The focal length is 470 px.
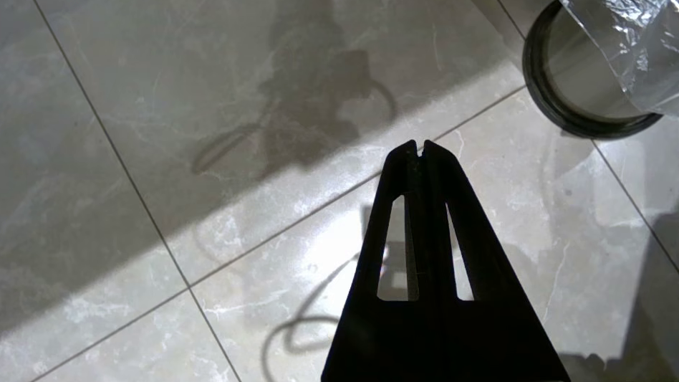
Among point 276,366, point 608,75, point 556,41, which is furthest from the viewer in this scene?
point 276,366

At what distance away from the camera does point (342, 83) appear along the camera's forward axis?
718 mm

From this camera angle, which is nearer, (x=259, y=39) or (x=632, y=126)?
(x=632, y=126)

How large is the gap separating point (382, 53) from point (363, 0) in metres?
0.093

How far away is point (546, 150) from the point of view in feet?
2.219

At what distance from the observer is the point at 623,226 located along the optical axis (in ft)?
2.143

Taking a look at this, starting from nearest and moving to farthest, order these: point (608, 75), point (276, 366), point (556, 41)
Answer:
point (608, 75) < point (556, 41) < point (276, 366)

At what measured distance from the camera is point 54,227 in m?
0.739

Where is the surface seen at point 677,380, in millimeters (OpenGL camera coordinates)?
(481, -271, -623)

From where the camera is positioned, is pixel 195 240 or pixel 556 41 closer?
pixel 556 41

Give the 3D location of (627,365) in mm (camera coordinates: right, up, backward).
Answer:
(412, -250, -634)

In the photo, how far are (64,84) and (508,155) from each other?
69.4 cm

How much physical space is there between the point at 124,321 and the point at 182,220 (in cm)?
16.8

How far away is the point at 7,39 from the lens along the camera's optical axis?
2.548 ft

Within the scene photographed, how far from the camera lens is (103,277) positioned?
724mm

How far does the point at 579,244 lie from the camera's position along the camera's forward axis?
65.8 cm

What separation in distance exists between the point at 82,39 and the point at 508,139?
684 millimetres

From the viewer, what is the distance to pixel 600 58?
530 mm

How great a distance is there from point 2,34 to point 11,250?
0.342 meters

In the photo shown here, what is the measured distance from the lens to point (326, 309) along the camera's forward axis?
68.6cm

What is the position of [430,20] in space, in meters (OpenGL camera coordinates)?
(0.142, 0.267, -0.716)

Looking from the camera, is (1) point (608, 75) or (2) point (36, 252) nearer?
(1) point (608, 75)

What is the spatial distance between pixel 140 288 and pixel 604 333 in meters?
0.680
